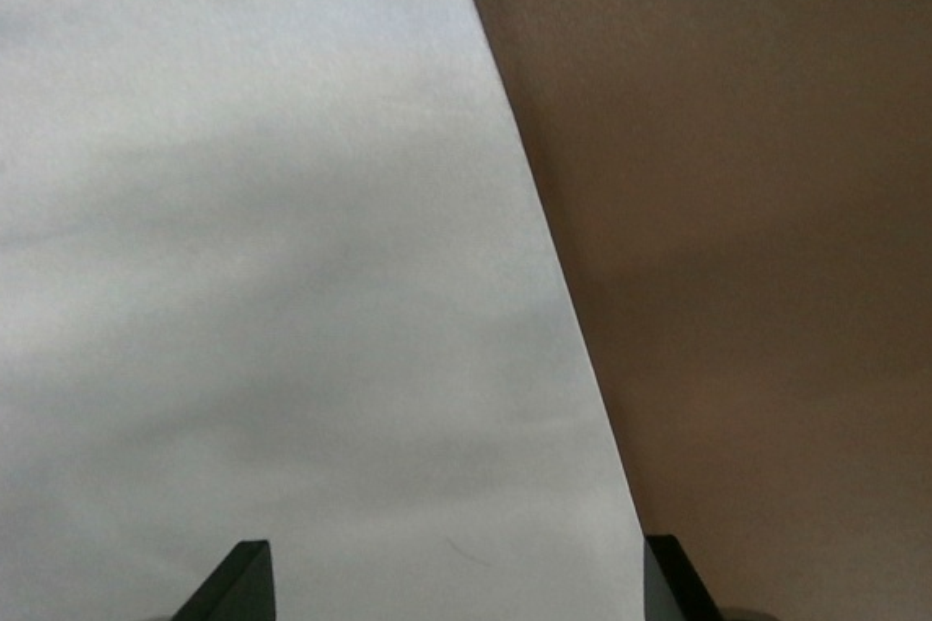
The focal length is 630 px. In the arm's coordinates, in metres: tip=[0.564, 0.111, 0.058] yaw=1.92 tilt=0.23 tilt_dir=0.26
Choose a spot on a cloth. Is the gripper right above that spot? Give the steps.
Cloth: pixel (224, 250)
Where the gripper would land: (473, 427)
Error right in the picture: about -0.078 m
Error up in the picture: about 0.064 m
Picture right, in the arm's axes = (cos(yaw), sin(yaw)) = (cos(1.92), sin(1.92)) = (-0.342, 0.940)
Picture up, in the arm's axes = (-sin(yaw), cos(yaw)) = (-0.940, -0.342)
Move = error right * picture right + error up * picture up = -0.078 * (-0.342, 0.940) + 0.064 * (-0.940, -0.342) = (-0.033, -0.095) m
Goal = tip + move = (0.564, 0.111) + (-0.033, -0.095) = (0.531, 0.016) m
Distance to move = sqrt((-0.033)^2 + (-0.095)^2) = 0.101 m
Lined up (within 0.02 m)? 0.101 >= 0.02, so no
